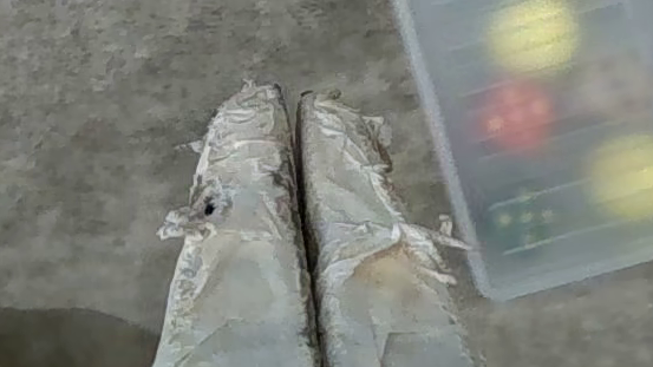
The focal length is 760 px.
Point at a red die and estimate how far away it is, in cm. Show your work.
Position in the image: (513, 118)
Edge pixels: (480, 103), (549, 126)
Size in pixels = √((549 - 480)² + (126 - 103)²) = 73 px
Physical size ≈ 5.2 cm
Depth = focal length · physical size / size in pixels = 760 · 5.2 / 73 = 54.1 cm
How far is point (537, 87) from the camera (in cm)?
54.2
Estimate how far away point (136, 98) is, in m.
0.615
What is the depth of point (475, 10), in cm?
54.1
